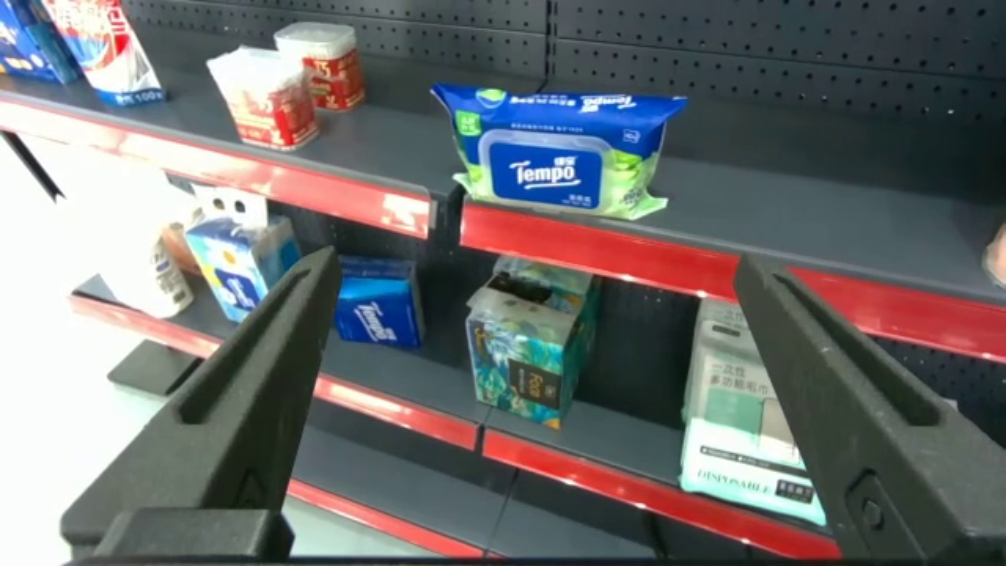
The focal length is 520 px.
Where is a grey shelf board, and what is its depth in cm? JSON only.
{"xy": [382, 147], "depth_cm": 54.1}
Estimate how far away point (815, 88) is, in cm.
58.2
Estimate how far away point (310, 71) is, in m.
0.575
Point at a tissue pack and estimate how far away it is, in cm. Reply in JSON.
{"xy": [245, 253], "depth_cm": 73.1}
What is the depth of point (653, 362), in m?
0.829
